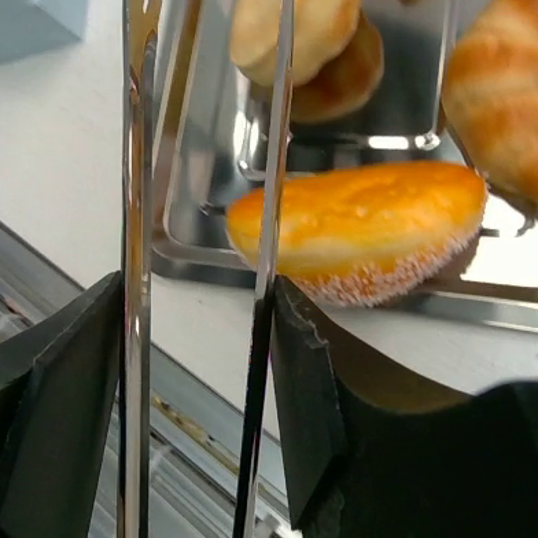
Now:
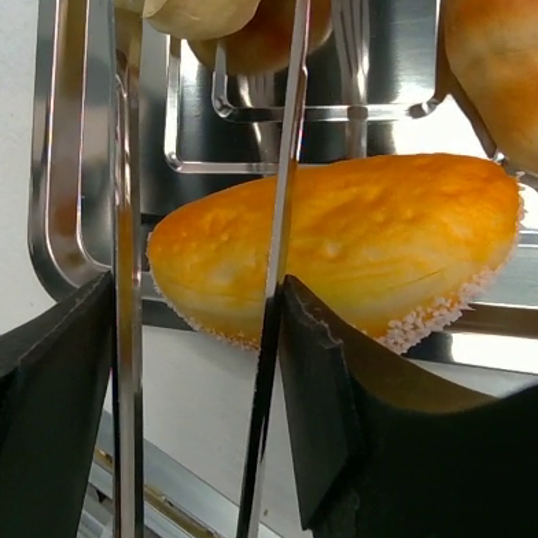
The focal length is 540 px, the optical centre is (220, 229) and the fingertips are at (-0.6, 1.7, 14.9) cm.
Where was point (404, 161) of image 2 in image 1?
[411, 164]
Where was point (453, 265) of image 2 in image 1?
[439, 224]
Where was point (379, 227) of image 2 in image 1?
[393, 198]
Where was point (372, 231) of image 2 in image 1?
[388, 201]
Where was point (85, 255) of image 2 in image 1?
[169, 236]
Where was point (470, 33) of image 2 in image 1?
[454, 87]
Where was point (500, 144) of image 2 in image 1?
[475, 163]
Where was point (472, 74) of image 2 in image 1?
[456, 114]
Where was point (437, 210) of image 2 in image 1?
[431, 189]
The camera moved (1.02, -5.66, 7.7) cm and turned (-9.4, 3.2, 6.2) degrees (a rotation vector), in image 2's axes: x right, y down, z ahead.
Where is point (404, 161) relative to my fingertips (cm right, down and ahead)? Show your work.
Match in image 1: (411, 164)
Lens distortion: small
Corrected for the turn = (411, 164) rotated by (9.4, -3.2, -6.2) degrees = (371, 54)
Disparity in y = 54 − 161 = -107 px
Pixels from centre = 54 − 229 = -175 px
Depth = (focal length × move down − pixels from centre × move ahead) ÷ disparity = (540 × (-5.66) − (-175) × 7.7) ÷ (-107) = (-3056.4 − (-1347.5)) ÷ (-107) = -1708.9 ÷ (-107) = 16.0 cm
Right of the camera = (x − centre x) × depth ÷ focal length = (404 − 220) × 16.0 ÷ 540 = 5.5 cm
Down from the camera = (y − centre y) × depth ÷ focal length = (161 − 229) × 16.0 ÷ 540 = -2.0 cm
Offset = (right, down, depth) − fingertips = (5.5, -2.0, 16.0) − (-0.6, 1.7, 14.9) = (6.1, -3.7, 1.1) cm
Between the fingers? no
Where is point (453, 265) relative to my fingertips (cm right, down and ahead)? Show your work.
Match in image 1: (439, 224)
Lens distortion: small
Corrected for the turn = (439, 224) rotated by (9.4, -3.2, -6.2) degrees = (402, 113)
Disparity in y = 113 − 265 = -152 px
Pixels from centre = 113 − 229 = -116 px
Depth = (focal length × move down − pixels from centre × move ahead) ÷ disparity = (540 × (-5.66) − (-116) × 7.7) ÷ (-152) = (-3056.4 − (-893.2)) ÷ (-152) = -2163.2 ÷ (-152) = 14.2 cm
Right of the camera = (x − centre x) × depth ÷ focal length = (453 − 220) × 14.2 ÷ 540 = 6.1 cm
Down from the camera = (y − centre y) × depth ÷ focal length = (265 − 229) × 14.2 ÷ 540 = 0.9 cm
Offset = (right, down, depth) − fingertips = (6.1, 0.9, 14.2) − (-0.6, 1.7, 14.9) = (6.7, -0.8, -0.7) cm
Between the fingers? no
